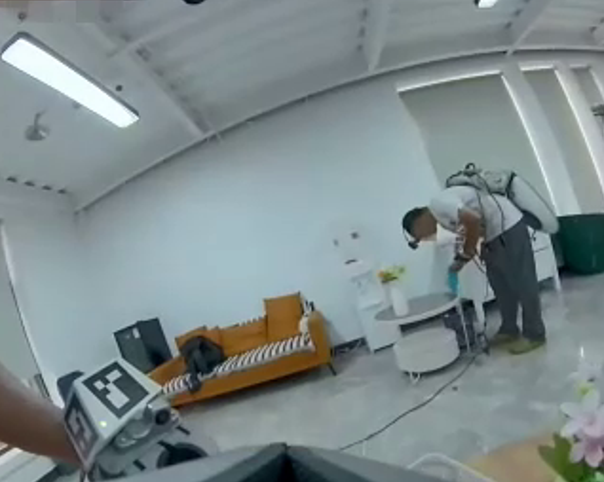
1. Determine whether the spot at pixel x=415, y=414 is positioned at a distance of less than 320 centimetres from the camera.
yep
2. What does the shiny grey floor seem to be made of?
It seems to be made of polished stone or tile.
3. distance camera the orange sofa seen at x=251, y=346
272 centimetres
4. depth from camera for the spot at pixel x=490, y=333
199 centimetres
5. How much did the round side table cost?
The photo can't show what the table cost.
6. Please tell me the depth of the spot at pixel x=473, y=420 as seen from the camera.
108 centimetres
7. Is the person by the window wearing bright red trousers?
No, the person's trousers are dark grey.
